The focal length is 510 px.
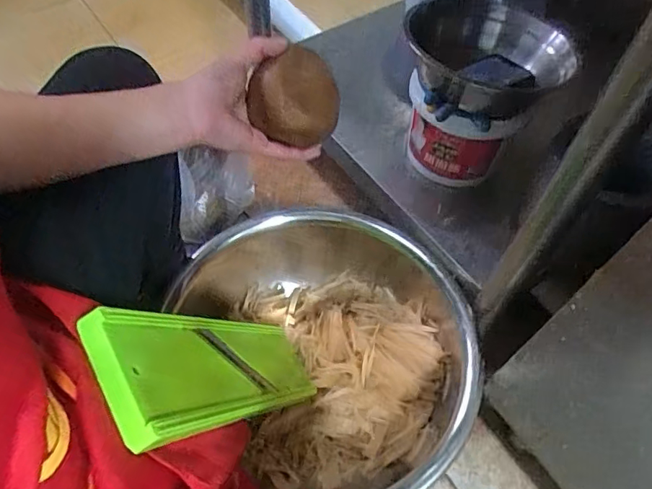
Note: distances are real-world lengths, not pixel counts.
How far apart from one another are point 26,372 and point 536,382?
0.55m

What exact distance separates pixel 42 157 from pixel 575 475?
2.325ft

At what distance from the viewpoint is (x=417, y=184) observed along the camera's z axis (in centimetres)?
92.2

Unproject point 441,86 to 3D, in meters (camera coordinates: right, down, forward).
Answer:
(0.160, -0.219, 0.711)

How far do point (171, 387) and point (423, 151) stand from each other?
21.79 inches

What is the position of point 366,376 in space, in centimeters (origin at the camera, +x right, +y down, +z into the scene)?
(6.3, 21.0, 81.5)

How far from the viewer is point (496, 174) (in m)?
0.80

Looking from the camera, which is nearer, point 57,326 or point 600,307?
point 57,326

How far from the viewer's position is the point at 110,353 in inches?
16.30

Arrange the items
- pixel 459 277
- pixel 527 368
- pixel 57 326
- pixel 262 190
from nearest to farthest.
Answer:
pixel 57 326 < pixel 527 368 < pixel 459 277 < pixel 262 190

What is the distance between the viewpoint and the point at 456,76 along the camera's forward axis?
697mm

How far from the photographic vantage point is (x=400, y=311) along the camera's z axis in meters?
0.88

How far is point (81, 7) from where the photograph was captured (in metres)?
1.66

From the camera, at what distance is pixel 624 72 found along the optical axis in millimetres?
391

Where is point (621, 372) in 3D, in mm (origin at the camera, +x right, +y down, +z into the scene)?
(279, 121, 485)

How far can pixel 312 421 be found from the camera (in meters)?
0.80

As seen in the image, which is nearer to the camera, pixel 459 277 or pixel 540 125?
pixel 540 125

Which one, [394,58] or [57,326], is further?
[394,58]

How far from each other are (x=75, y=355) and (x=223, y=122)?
25.1cm

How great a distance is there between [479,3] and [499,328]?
541 mm

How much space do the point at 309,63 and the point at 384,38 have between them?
558 millimetres

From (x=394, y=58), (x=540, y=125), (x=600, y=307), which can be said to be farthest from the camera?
(x=394, y=58)

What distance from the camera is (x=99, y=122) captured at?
18.99 inches
